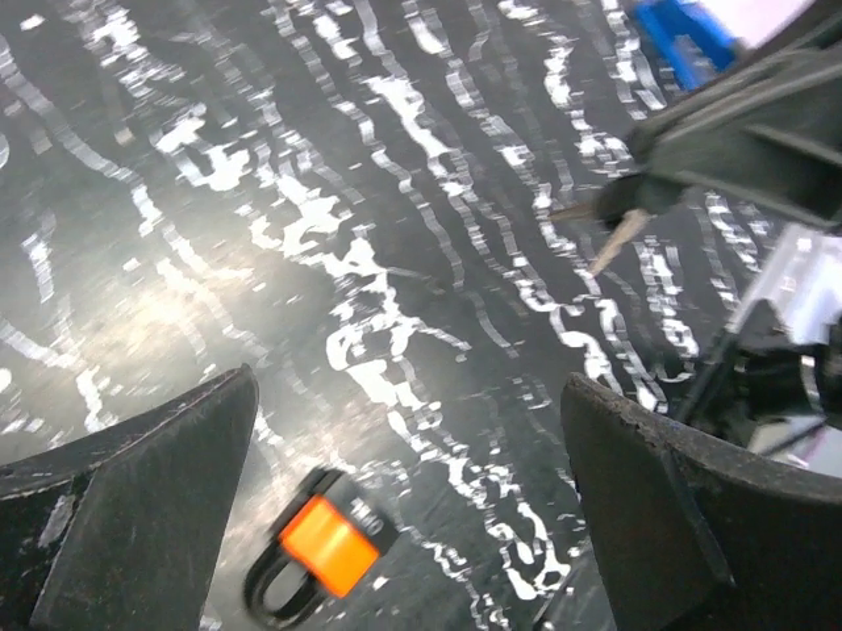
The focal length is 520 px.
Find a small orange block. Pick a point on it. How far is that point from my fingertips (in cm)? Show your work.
Where the fingertips would meet: at (405, 384), depth ≈ 14.9 cm
Small orange block: at (320, 538), depth ≈ 23.5 cm
Ahead = object depth − fingertip depth = 23.5 − 14.9 = 8.6 cm
Right of the fingertips ≈ -4.0 cm
Down from the fingertips ≈ 8.1 cm
Distance = √(ahead² + right² + down²) = √(8.6² + (-4.0)² + 8.1²) = 12.5 cm
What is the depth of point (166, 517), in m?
0.097
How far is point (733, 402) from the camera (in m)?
0.439
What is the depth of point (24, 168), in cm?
22.0
